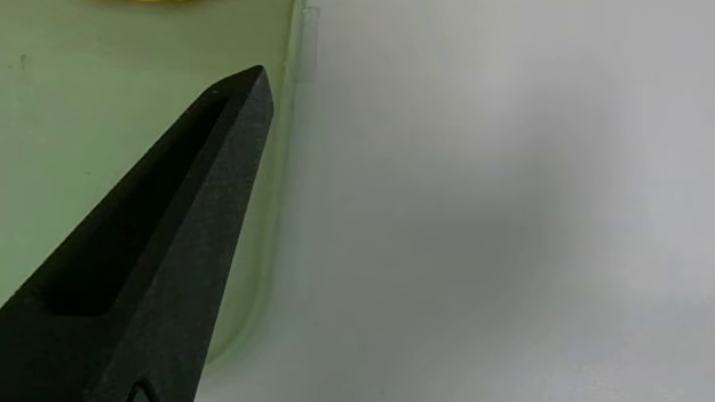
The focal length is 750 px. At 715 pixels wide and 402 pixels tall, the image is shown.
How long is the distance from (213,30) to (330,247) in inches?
3.78

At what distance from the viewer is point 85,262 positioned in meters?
0.093

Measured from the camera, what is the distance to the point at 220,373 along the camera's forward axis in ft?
0.866

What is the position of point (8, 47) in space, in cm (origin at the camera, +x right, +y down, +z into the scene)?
(-13.0, -5.9, 30.4)

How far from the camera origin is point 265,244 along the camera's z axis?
0.879ft

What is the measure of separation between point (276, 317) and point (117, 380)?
0.605ft

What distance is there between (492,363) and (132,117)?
0.157 m

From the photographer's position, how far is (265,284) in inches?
10.49

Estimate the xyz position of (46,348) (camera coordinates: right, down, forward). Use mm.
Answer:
(-30, 14, 81)

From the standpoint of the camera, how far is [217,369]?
264 mm

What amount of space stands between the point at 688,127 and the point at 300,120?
0.141 metres

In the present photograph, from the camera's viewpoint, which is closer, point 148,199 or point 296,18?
point 148,199

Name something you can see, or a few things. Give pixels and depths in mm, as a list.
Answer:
- green tray (39, 163): 292 mm
- bare white counter (667, 49): 258 mm

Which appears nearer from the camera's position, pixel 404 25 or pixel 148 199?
pixel 148 199

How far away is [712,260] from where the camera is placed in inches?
9.44

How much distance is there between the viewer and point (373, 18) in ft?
0.926

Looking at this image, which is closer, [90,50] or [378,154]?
[378,154]

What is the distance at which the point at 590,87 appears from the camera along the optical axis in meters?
0.261
